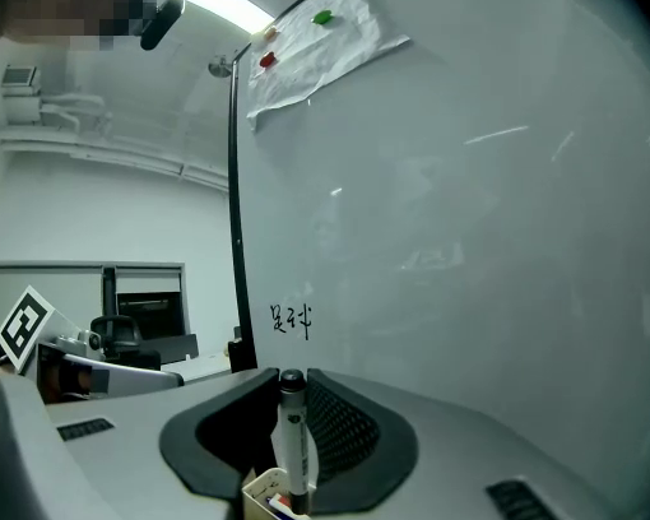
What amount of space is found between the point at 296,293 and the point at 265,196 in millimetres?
106

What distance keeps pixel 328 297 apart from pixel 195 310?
7.443 ft

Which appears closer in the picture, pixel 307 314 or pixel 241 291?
pixel 307 314

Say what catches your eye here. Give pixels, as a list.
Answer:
- white marker (292, 449)
- tray (263, 493)

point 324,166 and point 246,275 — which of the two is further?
point 246,275

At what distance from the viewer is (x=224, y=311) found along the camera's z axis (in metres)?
2.098

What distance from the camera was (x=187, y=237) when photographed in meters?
1.958

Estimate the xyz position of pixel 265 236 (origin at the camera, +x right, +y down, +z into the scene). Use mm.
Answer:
(-59, -24, 186)

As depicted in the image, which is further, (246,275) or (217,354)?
(217,354)

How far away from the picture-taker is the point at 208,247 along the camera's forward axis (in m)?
2.145

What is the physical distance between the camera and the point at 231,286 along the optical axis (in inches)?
89.29

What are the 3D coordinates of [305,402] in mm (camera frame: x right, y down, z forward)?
(-9, 80, 92)

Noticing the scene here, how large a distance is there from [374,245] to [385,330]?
0.056 meters

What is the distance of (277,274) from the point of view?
0.175 meters

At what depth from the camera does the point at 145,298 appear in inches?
60.00

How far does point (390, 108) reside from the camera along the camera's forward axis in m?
0.125

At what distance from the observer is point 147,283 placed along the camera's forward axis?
61.35 inches

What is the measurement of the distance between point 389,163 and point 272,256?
0.126 meters
